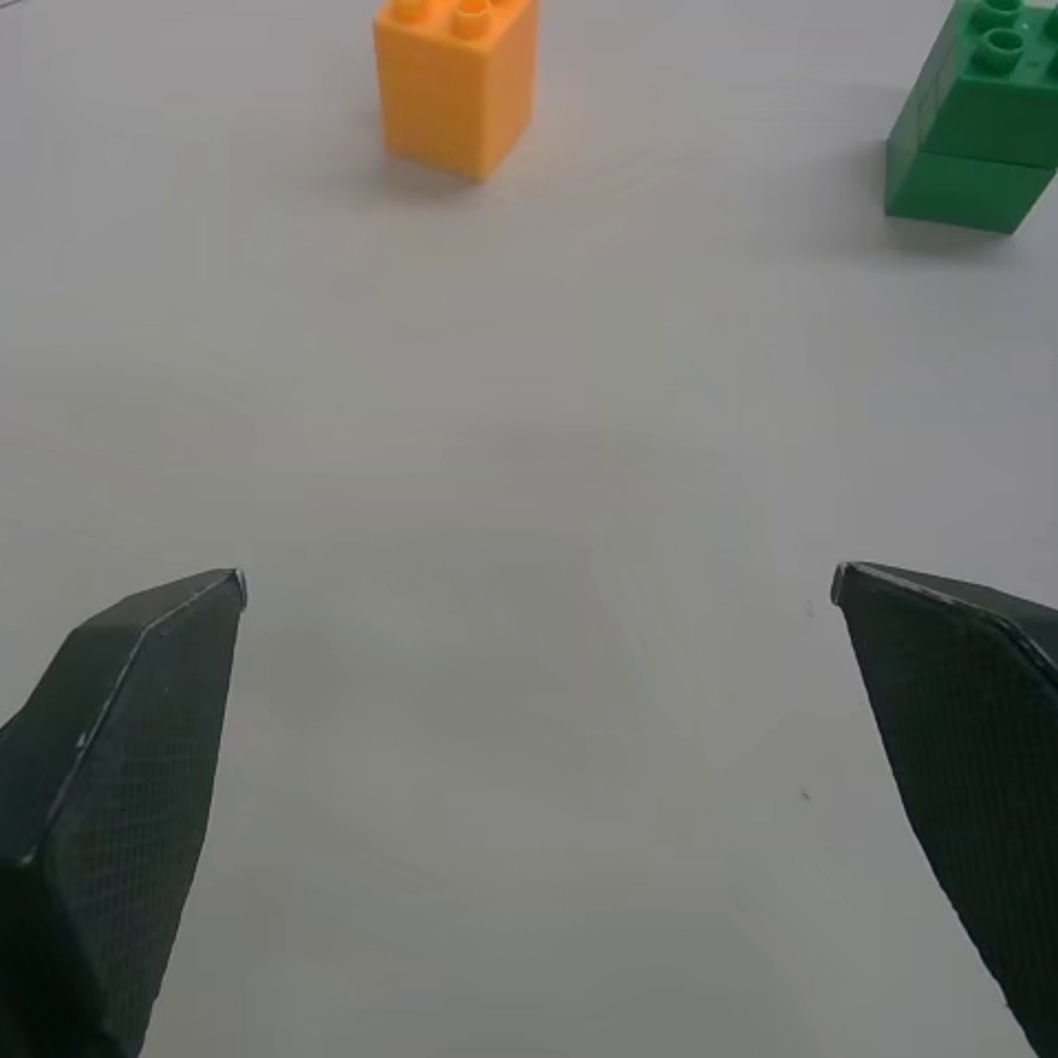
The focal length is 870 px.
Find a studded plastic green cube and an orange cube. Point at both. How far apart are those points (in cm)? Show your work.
Studded plastic green cube: pixel (1015, 78), depth ≈ 16.7 cm
Orange cube: pixel (457, 60), depth ≈ 18.1 cm
Gap across the image ≈ 10.9 cm
Depth gap = 18.1 - 16.7 = 1.4 cm
Straight-line distance = sqrt(gap across the image^2 + depth gap^2) = sqrt(10.9^2 + 1.4^2) = 11.0 cm
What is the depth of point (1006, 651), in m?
0.071
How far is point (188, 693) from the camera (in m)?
0.082
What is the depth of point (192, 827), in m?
0.081
